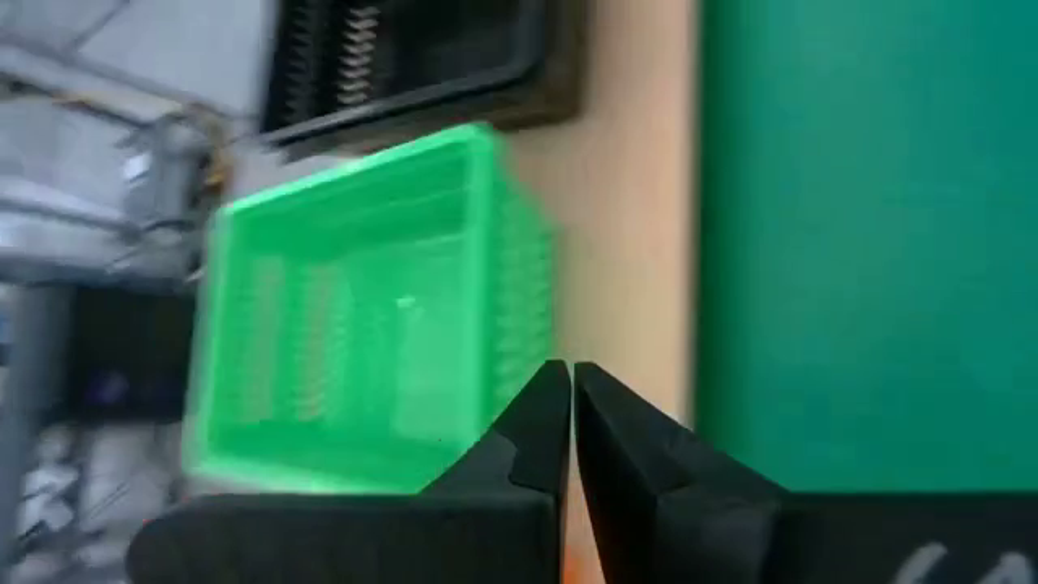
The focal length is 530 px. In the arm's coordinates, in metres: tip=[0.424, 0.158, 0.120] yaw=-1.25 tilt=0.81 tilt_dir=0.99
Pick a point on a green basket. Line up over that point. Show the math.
Green basket: at (377, 326)
Where the gripper would land: (718, 408)
Gap right in the image: about -0.137 m
Gap up in the image: about 0.040 m
Image right, in the arm's axes = (cos(yaw), sin(yaw)) = (cos(-1.25), sin(-1.25)) = (0.315, -0.949)
Image up, in the arm's axes = (-sin(yaw), cos(yaw)) = (0.949, 0.315)
Move = gap right * image right + gap up * image up = -0.137 * (0.315, -0.949) + 0.040 * (0.949, 0.315) = (-0.005, 0.143) m
Goal = tip + move = (0.424, 0.158) + (-0.005, 0.143) = (0.419, 0.301) m
Distance to move = sqrt((-0.005)^2 + 0.143^2) = 0.143 m
Already lined up (within 0.02 m)? 0.143 >= 0.02, so no
